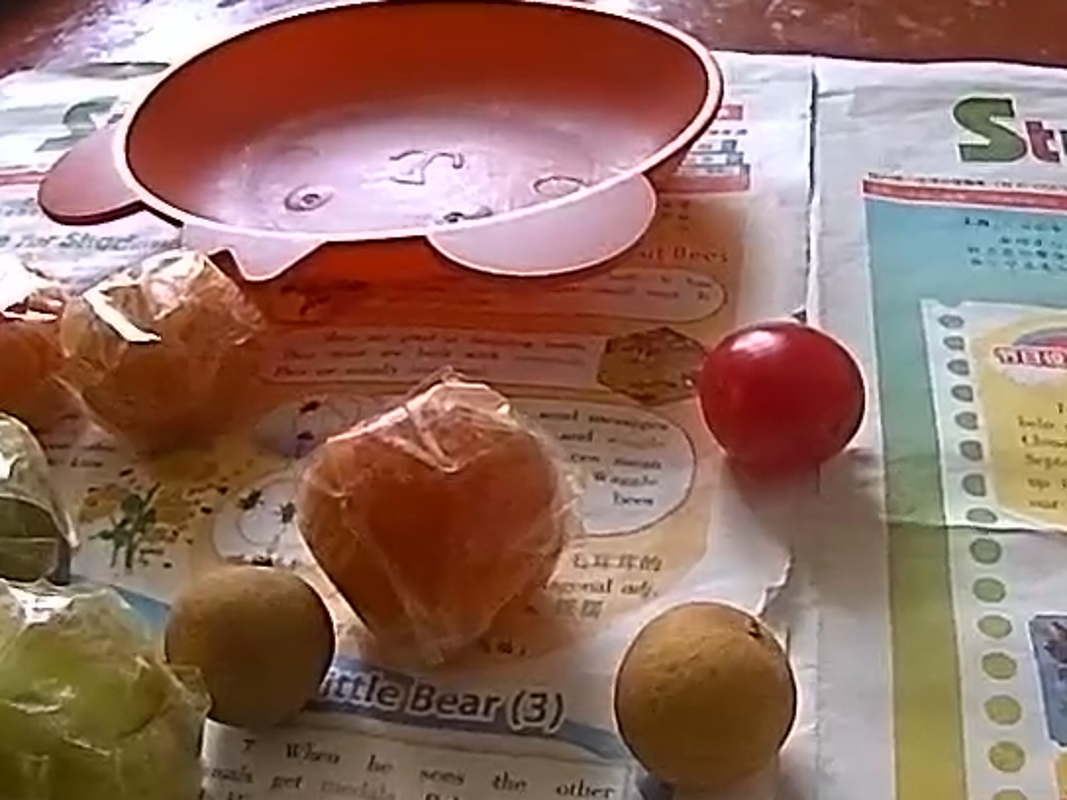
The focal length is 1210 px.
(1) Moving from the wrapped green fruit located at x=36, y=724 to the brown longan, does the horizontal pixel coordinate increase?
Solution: Yes
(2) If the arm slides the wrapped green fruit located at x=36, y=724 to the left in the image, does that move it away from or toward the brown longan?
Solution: Away from
